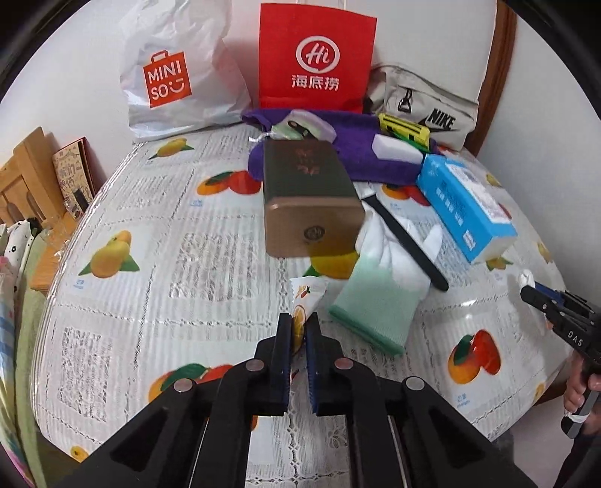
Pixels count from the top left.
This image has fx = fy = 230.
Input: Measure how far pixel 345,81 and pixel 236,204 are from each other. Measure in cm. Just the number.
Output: 36.5
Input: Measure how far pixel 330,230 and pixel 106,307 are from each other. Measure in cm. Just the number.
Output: 21.9
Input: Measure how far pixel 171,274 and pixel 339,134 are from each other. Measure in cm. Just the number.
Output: 37.6
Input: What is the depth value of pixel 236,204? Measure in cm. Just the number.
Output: 24.8
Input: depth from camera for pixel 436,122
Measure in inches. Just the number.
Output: 16.1
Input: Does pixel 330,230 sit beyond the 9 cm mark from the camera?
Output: Yes.
